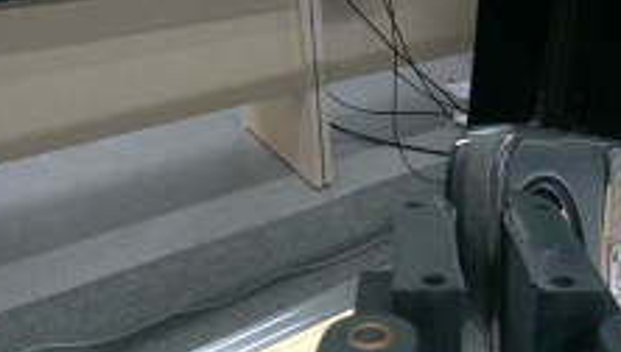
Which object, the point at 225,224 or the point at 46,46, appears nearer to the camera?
the point at 46,46

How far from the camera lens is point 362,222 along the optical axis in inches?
67.87

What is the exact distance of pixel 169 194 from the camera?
1968 millimetres

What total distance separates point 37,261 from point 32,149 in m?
0.371

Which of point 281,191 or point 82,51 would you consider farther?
point 281,191

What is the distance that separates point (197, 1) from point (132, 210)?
703 millimetres

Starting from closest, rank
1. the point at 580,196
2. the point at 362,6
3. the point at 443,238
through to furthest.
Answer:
1. the point at 443,238
2. the point at 580,196
3. the point at 362,6

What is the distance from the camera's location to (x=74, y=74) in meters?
1.463

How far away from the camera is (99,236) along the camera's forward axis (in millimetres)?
1803

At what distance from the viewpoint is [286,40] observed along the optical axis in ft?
5.322

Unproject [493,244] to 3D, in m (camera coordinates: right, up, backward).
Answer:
(0.031, -0.012, -0.100)

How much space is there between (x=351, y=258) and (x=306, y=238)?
0.154 meters

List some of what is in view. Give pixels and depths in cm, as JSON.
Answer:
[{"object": "case", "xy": [558, 177], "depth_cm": 11.2}]

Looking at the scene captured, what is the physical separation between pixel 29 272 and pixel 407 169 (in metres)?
1.084

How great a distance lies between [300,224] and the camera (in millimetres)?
1738

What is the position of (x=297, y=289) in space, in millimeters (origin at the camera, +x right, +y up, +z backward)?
(-25, -277, -1505)

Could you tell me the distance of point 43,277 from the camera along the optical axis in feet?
5.450

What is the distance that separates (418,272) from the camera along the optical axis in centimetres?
8.2
